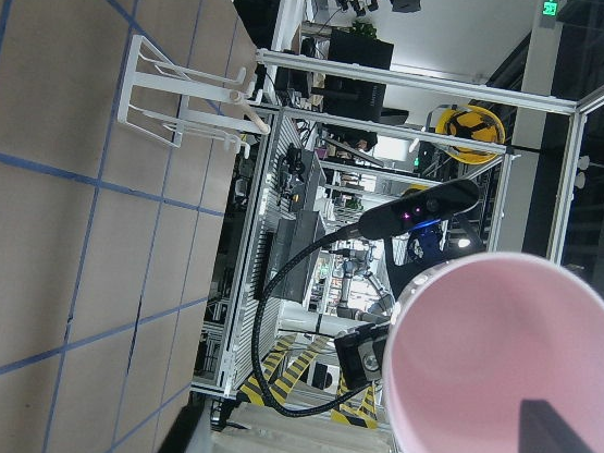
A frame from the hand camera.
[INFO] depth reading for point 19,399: 65.1 cm
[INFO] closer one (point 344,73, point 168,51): point 168,51
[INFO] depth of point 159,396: 120.1 cm
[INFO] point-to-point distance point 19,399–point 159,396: 58.0 cm
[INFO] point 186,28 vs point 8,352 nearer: point 8,352
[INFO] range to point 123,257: 86.4 cm
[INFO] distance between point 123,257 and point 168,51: 36.1 cm
